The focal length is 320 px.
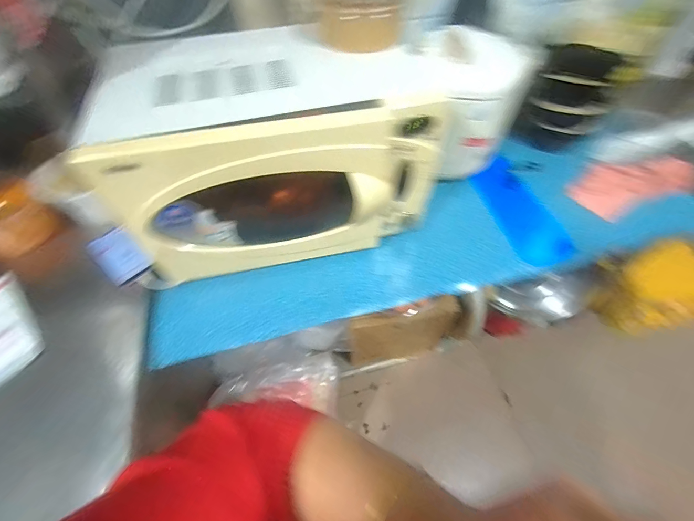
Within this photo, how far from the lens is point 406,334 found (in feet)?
3.538

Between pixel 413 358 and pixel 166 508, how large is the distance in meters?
1.194

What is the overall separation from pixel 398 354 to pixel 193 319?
0.908m

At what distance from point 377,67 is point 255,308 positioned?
505mm

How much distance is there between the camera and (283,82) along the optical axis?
532mm

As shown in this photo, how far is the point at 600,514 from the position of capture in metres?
0.110

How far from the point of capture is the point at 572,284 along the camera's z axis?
3.648 ft

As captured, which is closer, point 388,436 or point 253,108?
point 253,108

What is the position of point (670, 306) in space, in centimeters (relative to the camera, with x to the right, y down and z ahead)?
(118.5, 17.0, 117.5)

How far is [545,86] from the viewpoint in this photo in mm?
795

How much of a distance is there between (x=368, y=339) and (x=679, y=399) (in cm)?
145.8

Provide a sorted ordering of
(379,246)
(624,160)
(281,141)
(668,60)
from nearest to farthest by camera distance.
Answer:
(281,141) → (379,246) → (624,160) → (668,60)

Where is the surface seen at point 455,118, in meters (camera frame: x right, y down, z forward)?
(0.226, -0.295, 0.667)

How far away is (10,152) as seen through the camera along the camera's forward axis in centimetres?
73.6

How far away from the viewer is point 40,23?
52.8 centimetres

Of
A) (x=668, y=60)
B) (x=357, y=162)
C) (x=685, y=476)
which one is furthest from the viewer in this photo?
(x=685, y=476)

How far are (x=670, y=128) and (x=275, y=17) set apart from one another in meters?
0.937

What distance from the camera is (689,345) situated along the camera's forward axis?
1403 mm

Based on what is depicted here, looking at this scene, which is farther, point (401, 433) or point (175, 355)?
point (401, 433)

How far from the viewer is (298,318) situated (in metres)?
0.605

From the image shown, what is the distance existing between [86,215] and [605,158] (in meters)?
1.213

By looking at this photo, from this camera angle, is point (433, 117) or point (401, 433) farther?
point (401, 433)

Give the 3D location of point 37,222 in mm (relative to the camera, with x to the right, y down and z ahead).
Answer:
(-624, -76, 646)
